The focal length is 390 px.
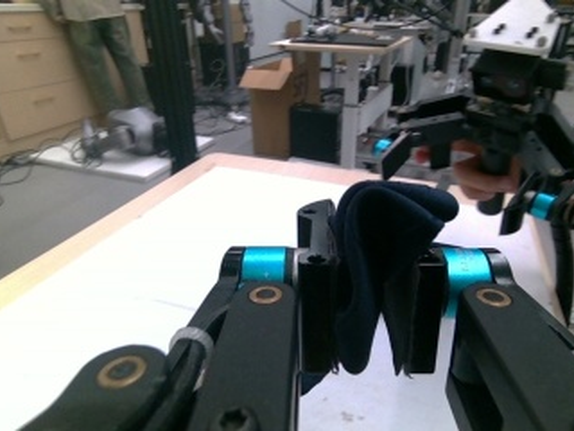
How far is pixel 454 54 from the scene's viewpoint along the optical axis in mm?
1946

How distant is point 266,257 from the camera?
0.292 feet

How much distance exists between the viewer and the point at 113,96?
2.651 meters

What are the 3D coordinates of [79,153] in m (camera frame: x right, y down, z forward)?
(-1.248, -0.375, 2.438)

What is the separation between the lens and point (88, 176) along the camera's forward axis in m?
2.237

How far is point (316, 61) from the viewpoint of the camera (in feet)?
8.203

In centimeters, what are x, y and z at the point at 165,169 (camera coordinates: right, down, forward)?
(-68.5, -26.1, 226.9)

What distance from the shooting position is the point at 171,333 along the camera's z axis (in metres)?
0.355

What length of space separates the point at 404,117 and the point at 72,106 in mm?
2993

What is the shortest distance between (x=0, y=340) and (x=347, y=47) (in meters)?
1.859

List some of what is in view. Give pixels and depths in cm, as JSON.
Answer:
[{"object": "folded cloth", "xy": [382, 270], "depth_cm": 9.1}]

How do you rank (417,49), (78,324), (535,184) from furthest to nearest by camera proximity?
(417,49) → (78,324) → (535,184)

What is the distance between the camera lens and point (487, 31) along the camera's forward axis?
0.816ft

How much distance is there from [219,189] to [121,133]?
6.341ft

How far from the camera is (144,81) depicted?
2658 mm

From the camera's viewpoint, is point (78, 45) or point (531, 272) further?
point (78, 45)

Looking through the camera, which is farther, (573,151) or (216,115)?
(216,115)

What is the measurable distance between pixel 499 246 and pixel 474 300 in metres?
0.462
